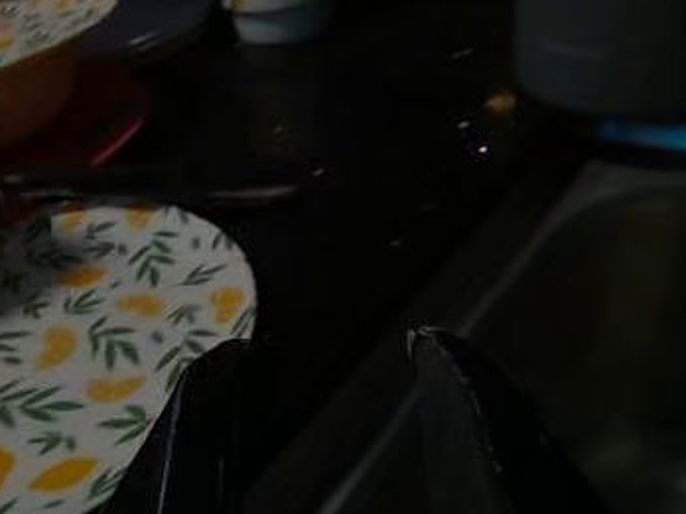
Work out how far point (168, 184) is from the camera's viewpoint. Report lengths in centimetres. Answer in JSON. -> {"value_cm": 36.0}
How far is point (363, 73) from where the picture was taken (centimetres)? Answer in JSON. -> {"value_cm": 47.9}
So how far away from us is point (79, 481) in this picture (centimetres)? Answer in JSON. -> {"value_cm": 22.6}
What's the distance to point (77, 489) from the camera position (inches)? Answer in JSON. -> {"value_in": 8.8}
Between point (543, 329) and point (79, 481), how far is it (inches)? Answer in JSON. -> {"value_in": 9.0}
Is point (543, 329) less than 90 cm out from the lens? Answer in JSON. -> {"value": true}
